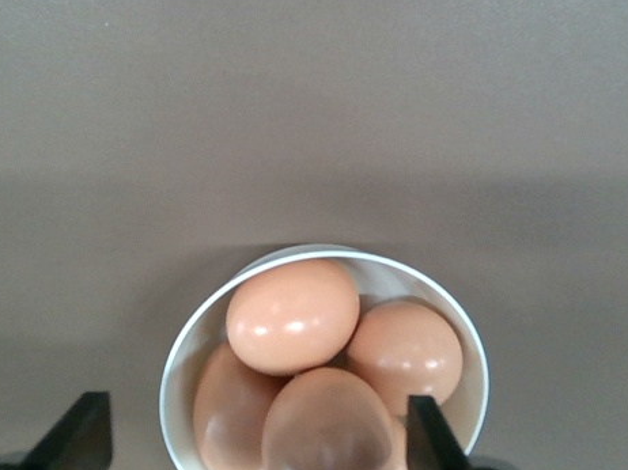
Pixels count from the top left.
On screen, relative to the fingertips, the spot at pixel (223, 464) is lower.
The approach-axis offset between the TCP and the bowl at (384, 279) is 4.2 centimetres.
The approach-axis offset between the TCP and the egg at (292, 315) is 1.6 centimetres.
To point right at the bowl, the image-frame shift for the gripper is up.
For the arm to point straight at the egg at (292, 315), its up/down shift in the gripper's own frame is 2.5 centimetres up.
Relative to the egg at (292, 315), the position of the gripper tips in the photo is lower.
